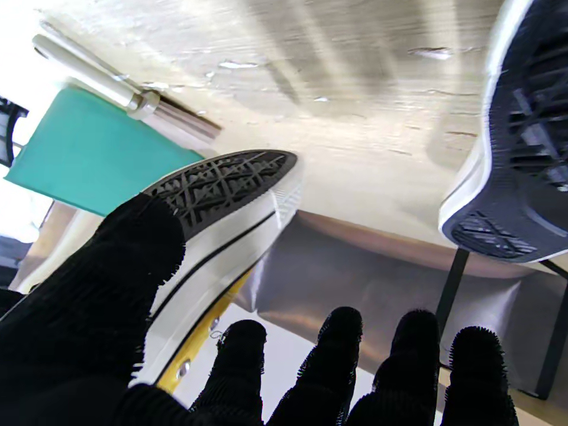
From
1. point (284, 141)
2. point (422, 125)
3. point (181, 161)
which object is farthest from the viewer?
point (181, 161)

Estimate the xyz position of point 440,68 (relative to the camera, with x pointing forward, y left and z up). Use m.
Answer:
(0.162, -0.079, 0.072)

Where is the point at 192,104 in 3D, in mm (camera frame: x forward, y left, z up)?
(365, 100, 119)

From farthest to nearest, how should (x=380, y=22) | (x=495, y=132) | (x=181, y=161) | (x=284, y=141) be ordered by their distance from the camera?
(x=181, y=161)
(x=284, y=141)
(x=380, y=22)
(x=495, y=132)

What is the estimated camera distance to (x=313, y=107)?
0.26 metres

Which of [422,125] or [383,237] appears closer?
[422,125]

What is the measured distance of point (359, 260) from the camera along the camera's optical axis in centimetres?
54.7

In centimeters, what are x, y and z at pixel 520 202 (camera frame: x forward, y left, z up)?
(14.1, -10.7, 0.5)

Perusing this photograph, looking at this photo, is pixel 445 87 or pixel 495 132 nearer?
pixel 495 132

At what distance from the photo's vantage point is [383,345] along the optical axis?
18.99 inches

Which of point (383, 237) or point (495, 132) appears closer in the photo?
point (495, 132)

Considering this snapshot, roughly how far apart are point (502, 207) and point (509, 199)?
0.01m

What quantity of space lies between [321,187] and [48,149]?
13.68 inches

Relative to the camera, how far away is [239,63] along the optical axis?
0.789 feet

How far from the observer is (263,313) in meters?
0.61

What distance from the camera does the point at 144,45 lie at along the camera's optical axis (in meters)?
0.28

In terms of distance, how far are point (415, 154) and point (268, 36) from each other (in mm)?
143

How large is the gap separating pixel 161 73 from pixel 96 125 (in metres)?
0.17

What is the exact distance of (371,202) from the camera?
1.407 feet

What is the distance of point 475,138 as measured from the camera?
0.20 m

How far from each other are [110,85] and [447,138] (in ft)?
1.06

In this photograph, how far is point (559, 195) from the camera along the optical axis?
12.3 cm

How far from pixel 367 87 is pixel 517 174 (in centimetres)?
10.7
